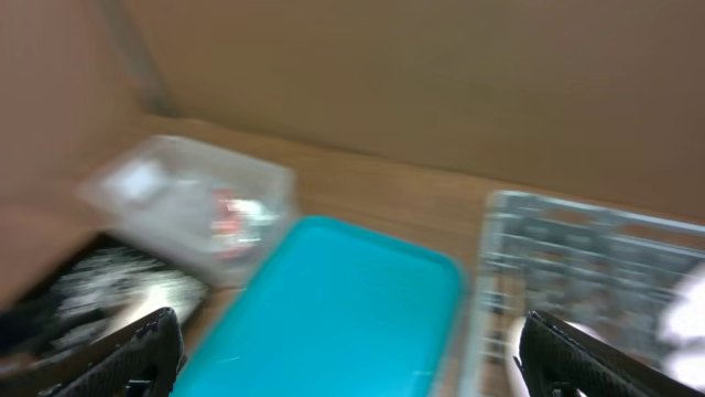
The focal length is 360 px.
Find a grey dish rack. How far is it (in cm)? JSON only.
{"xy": [586, 263], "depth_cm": 52.3}
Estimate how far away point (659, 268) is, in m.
0.481
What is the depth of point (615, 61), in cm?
48.3
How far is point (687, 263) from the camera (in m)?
0.468
